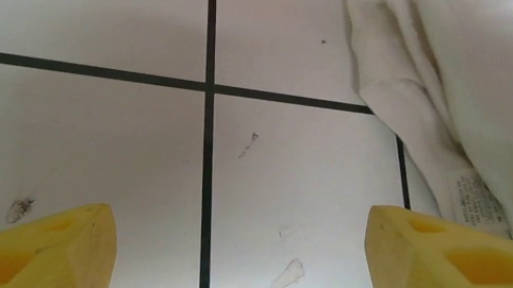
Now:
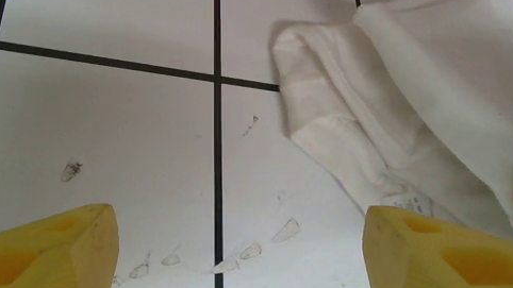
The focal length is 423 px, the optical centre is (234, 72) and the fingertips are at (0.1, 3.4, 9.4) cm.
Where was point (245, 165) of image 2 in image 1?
[240, 195]
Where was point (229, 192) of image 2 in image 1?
[218, 230]
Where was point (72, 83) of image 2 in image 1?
[25, 96]
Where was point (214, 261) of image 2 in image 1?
out of view
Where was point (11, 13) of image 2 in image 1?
out of view
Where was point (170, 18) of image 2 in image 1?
[153, 11]
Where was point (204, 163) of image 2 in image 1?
[190, 195]
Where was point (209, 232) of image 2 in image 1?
[192, 282]
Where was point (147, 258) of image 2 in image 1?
out of view
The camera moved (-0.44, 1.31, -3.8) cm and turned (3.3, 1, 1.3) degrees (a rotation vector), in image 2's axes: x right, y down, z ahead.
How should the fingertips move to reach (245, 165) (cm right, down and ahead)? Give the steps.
In image 1: (240, 195)
Lens distortion: small
With the camera's turn undone = (240, 195) rotated by (-3.3, -1, -1.3) degrees = (236, 222)
Disparity in y = 222 - 165 = 57 px
Pixels from centre = 222 - 72 = 150 px
Depth = (focal length × move down - pixels from centre × move ahead) / disparity = (423 × 1.31 - 150 × (-3.8)) / 57 = (554.13 - (-570)) / 57 = 1124.13 / 57 = 19.7 cm
Right of the camera = (x - centre x) × depth / focal length = (245 - 234) × 19.7 / 423 = 0.5 cm
Down from the camera = (y - centre y) × depth / focal length = (165 - 72) × 19.7 / 423 = 4.3 cm
Offset = (right, down, depth) - fingertips = (0.5, 4.3, 19.7) - (0.1, 3.4, 9.4) = (0.4, 0.9, 10.3) cm
Would closing now pinch that exact spot? no
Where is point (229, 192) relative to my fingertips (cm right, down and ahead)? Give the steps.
In image 1: (218, 230)
Lens distortion: small
With the camera's turn undone = (218, 230) rotated by (-3.3, -1, -1.3) degrees = (214, 259)
Disparity in y = 259 - 192 = 67 px
Pixels from centre = 259 - 72 = 187 px
Depth = (focal length × move down - pixels from centre × move ahead) / disparity = (423 × 1.31 - 187 × (-3.8)) / 67 = (554.13 - (-710.6)) / 67 = 1264.73 / 67 = 18.9 cm
Right of the camera = (x - centre x) × depth / focal length = (229 - 234) × 18.9 / 423 = -0.2 cm
Down from the camera = (y - centre y) × depth / focal length = (192 - 72) × 18.9 / 423 = 5.4 cm
Offset = (right, down, depth) - fingertips = (-0.2, 5.4, 18.9) - (0.1, 3.4, 9.4) = (-0.3, 2.0, 9.5) cm
Would closing now pinch that exact spot? no
